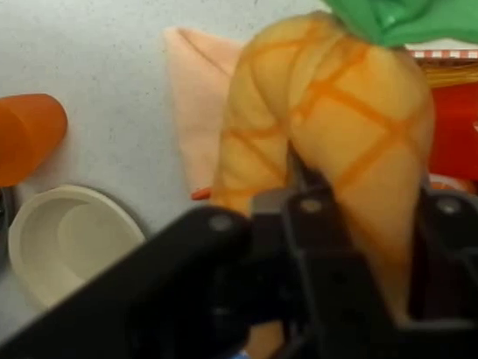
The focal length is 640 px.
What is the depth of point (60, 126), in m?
0.618
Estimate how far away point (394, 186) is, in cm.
13.6
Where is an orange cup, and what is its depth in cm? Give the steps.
Pixel: (16, 125)
Edge pixels: (5, 98), (21, 179)
Apparent size = sqrt((21 - 5)**2 + (179 - 98)**2) = 83 px
Real size ~ 7.3 cm
Depth = focal length * real size / apparent size = 640 * 7.3 / 83 = 56.3 cm
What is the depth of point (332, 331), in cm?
8.5
